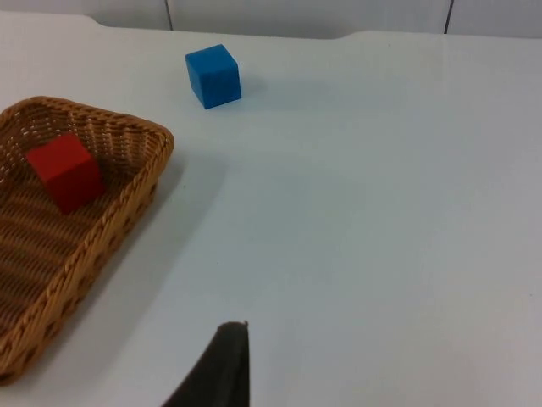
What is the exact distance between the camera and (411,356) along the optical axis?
40.8 cm

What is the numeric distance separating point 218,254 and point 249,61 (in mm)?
326

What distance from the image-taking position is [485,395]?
386mm

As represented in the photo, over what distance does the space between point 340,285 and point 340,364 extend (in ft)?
0.243

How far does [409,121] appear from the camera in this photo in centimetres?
60.0

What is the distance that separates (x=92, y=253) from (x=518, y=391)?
34.5 cm

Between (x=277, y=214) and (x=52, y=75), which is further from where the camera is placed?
(x=52, y=75)

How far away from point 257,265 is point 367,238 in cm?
10.8

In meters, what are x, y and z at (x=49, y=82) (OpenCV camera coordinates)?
(-0.291, -0.179, 0.688)

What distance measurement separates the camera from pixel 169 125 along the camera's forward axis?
61.6 cm

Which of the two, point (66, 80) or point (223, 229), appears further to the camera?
point (66, 80)

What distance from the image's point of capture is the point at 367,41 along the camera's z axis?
71.8 centimetres

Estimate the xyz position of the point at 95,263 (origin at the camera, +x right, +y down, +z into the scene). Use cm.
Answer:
(-15.4, 4.0, 45.7)

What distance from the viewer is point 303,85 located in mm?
657

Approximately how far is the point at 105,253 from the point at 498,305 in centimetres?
34.5

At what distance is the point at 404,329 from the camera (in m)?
0.424

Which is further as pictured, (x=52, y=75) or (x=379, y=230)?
(x=52, y=75)

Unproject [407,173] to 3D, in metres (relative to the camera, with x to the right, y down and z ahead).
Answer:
(0.144, -0.047, 0.544)

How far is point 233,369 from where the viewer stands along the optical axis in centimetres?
9.2

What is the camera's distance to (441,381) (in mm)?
394

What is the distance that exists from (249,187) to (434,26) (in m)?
0.386

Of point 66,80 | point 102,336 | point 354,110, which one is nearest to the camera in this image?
point 102,336

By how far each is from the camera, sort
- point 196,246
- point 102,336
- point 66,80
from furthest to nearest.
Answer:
point 66,80, point 196,246, point 102,336
